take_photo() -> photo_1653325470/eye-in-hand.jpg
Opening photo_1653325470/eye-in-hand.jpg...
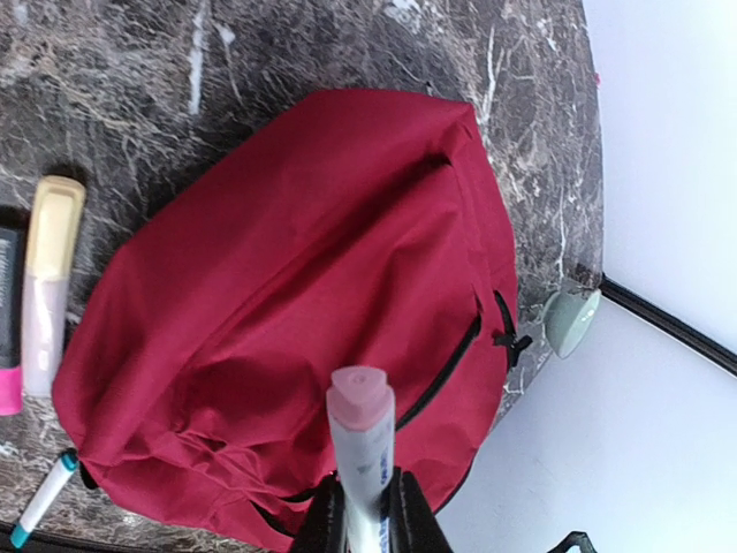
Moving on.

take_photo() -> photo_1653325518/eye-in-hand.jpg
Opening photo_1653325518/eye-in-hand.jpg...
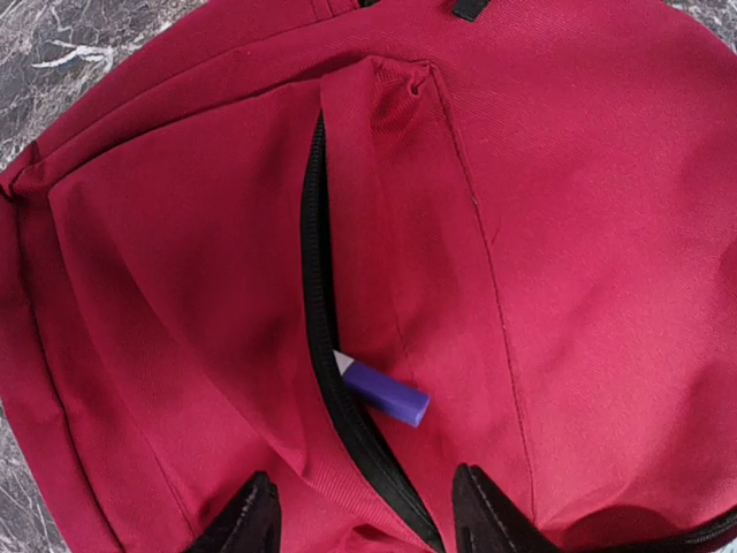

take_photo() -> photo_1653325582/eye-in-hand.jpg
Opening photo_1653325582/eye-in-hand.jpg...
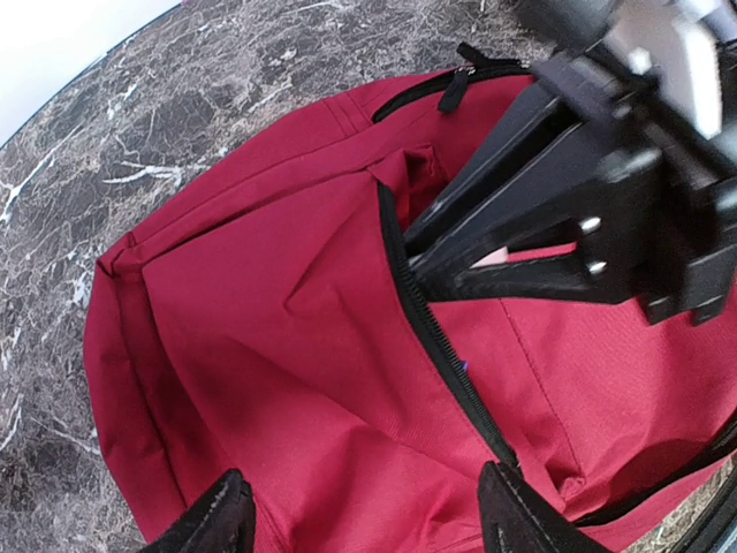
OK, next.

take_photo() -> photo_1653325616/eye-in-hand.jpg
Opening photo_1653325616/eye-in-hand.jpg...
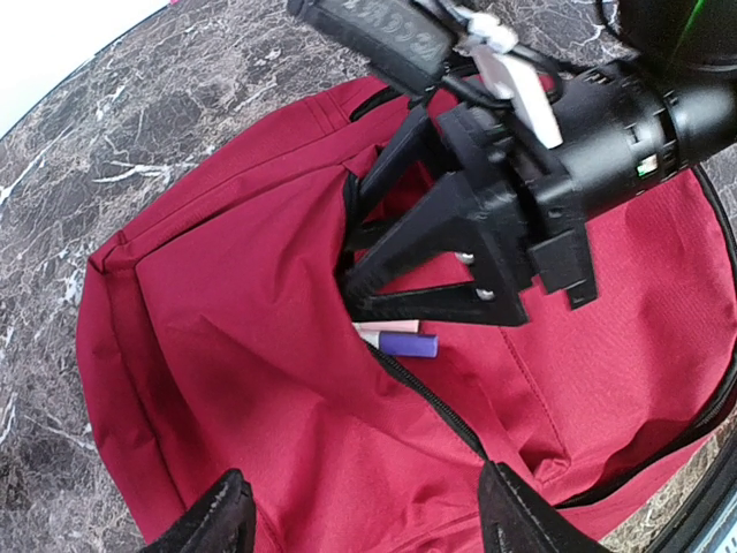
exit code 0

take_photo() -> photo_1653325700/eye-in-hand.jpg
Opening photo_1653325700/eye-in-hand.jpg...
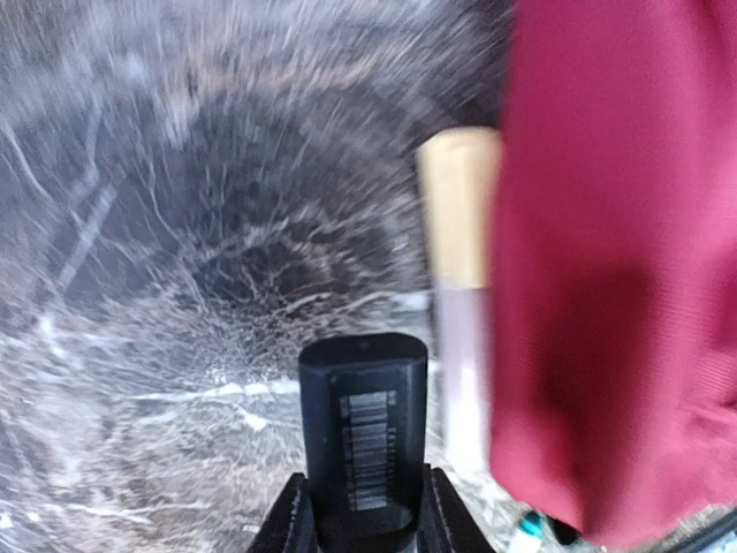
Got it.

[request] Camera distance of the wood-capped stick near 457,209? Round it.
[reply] 11 cm
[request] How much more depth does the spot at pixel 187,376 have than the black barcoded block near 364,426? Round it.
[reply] 6 cm
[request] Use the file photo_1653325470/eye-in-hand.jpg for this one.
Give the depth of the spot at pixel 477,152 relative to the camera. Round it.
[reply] 24 cm
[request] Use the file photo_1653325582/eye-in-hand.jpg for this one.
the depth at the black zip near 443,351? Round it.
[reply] 15 cm
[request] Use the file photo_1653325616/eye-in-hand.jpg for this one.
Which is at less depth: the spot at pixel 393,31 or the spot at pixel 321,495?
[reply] The spot at pixel 393,31
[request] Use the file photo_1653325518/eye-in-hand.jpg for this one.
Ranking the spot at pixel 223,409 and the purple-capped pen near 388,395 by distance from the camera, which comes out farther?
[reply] The spot at pixel 223,409
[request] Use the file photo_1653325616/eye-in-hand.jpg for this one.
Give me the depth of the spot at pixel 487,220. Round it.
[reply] 11 cm
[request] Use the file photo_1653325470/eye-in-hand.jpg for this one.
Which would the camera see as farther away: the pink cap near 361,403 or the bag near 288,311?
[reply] The bag
